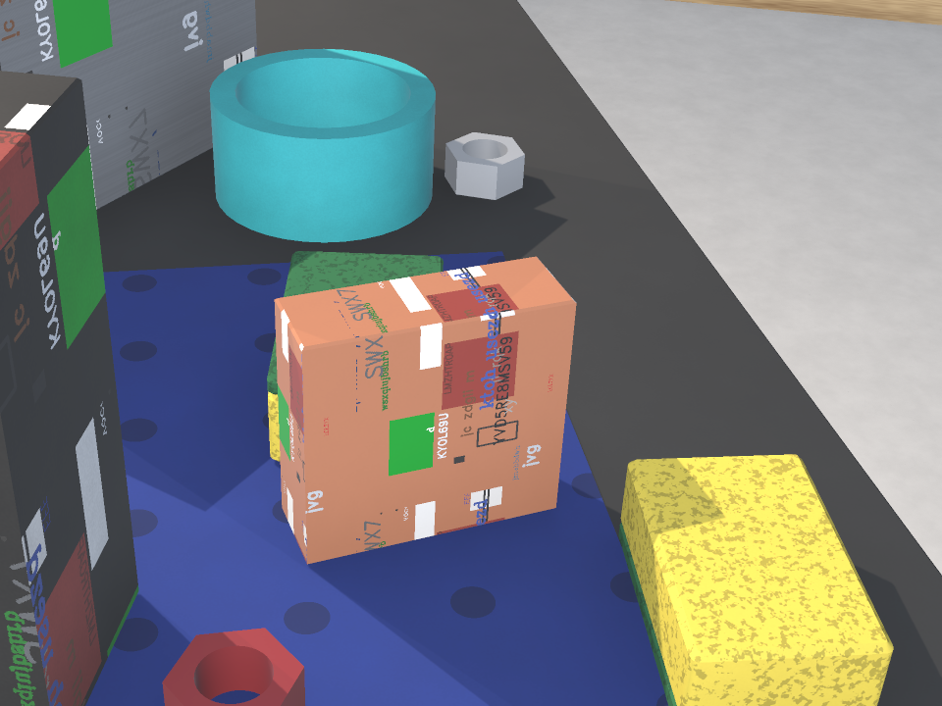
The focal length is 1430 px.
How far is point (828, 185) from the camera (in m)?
2.404
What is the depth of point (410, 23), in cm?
83.0
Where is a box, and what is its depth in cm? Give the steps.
Location: (421, 404)
Edges: (280, 433), (567, 386)
Size in the image = √((567 - 280)² + (433 - 386)²) = 291 px
Physical size ≈ 8.9 cm
Depth = focal length × physical size / size in the image = 1430 × 8.9 / 291 = 43.7 cm
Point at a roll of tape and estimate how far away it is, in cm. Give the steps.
Location: (323, 163)
Edges: (213, 145), (433, 145)
Size in the image = 433 - 213 = 220 px
Physical size ≈ 9.4 cm
Depth = focal length × physical size / size in the image = 1430 × 9.4 / 220 = 61.1 cm
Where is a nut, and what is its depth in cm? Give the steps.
Location: (484, 166)
Edges: (445, 163), (523, 168)
Size in the image = √((523 - 445)² + (168 - 163)²) = 78 px
Physical size ≈ 3.6 cm
Depth = focal length × physical size / size in the image = 1430 × 3.6 / 78 = 66.0 cm
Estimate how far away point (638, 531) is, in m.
0.429
